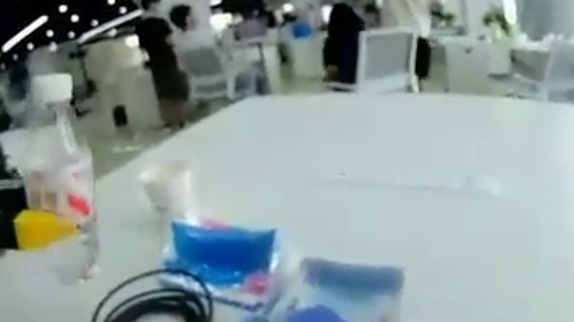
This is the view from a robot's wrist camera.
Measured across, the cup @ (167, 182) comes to 0.06 meters.
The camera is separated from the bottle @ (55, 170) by 0.23 meters.
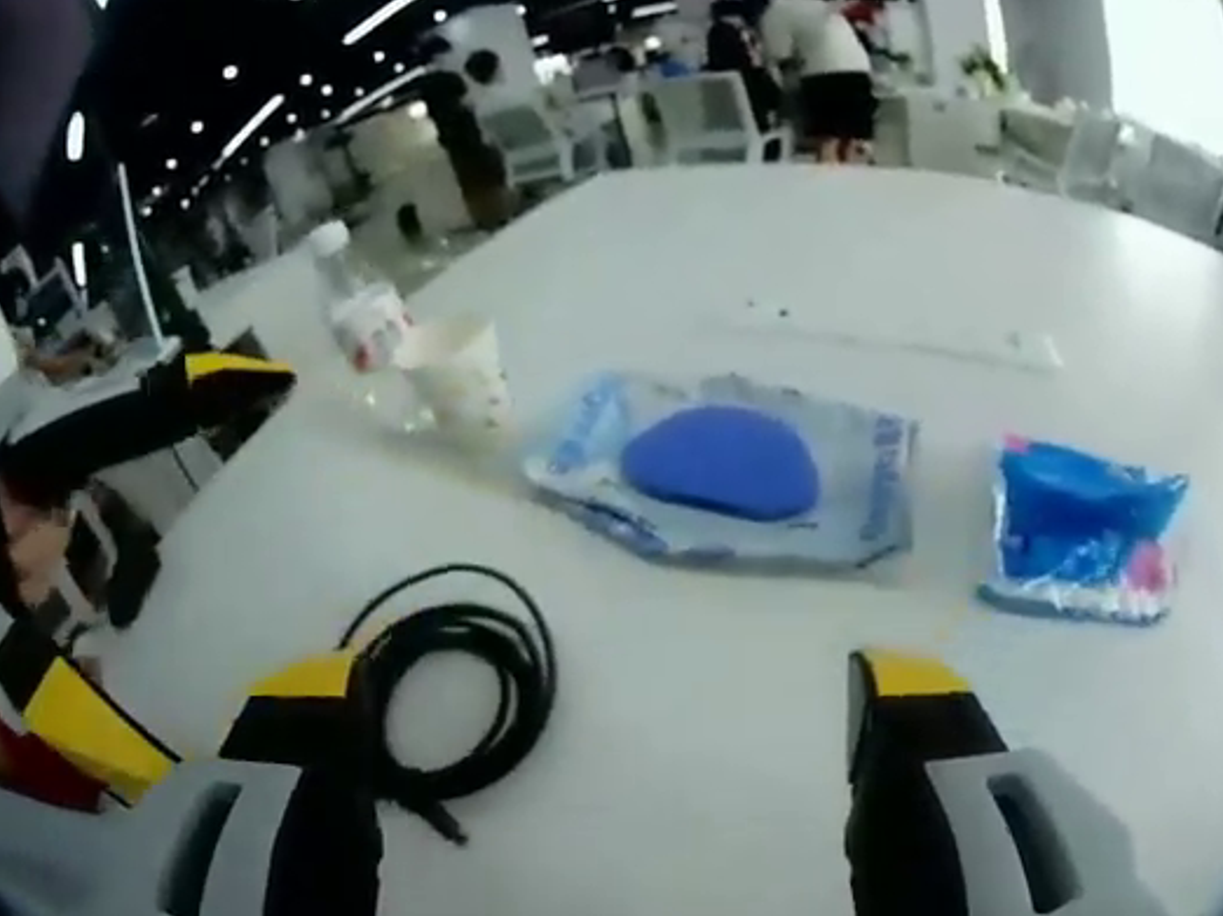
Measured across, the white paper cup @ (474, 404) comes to 0.06 meters.
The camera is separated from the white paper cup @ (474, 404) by 0.32 meters.
